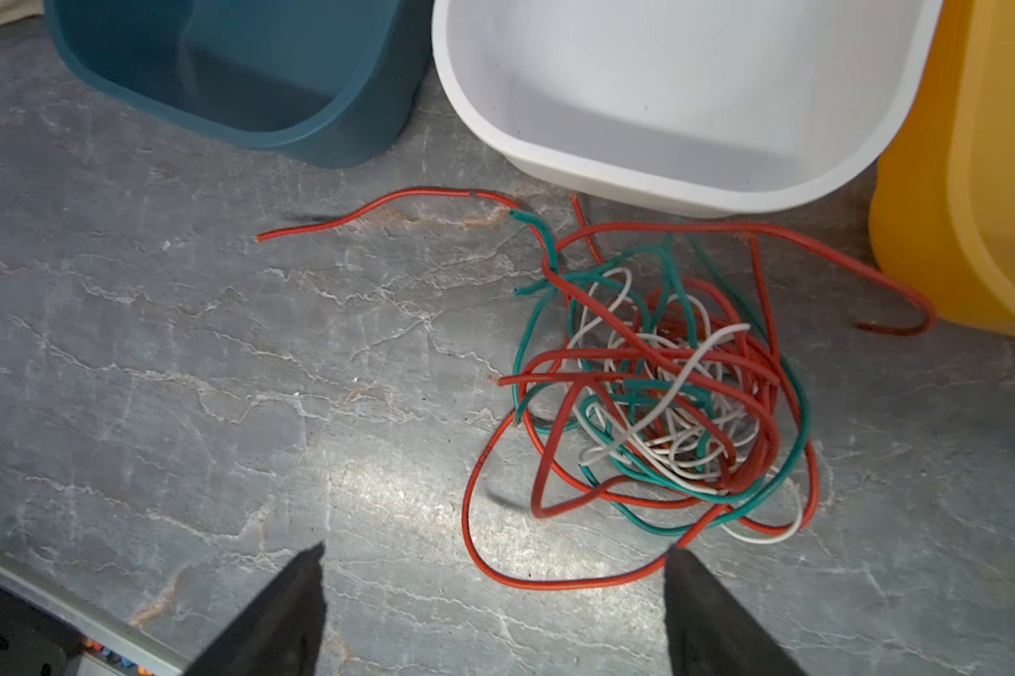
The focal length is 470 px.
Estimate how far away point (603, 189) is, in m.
0.195
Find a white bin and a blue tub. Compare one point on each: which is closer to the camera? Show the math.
White bin: at (683, 59), depth ≈ 21.9 cm
Blue tub: at (246, 19), depth ≈ 25.6 cm
Depths: 21.9 < 25.6
Closer to the camera: white bin
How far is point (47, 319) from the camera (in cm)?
27.5
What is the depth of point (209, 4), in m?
0.258
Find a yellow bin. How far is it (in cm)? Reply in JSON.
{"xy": [1012, 210], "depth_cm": 19.5}
